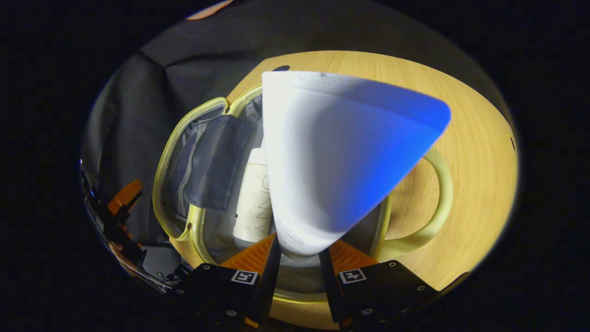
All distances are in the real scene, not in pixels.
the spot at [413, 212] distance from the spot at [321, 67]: 18.9 in
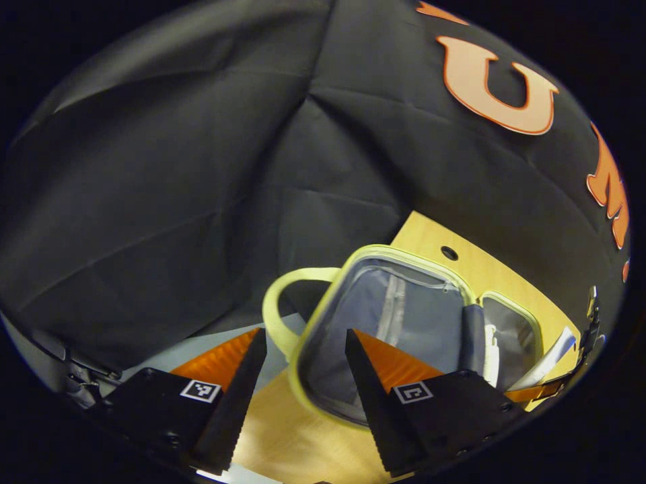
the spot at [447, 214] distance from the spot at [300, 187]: 18.1 in
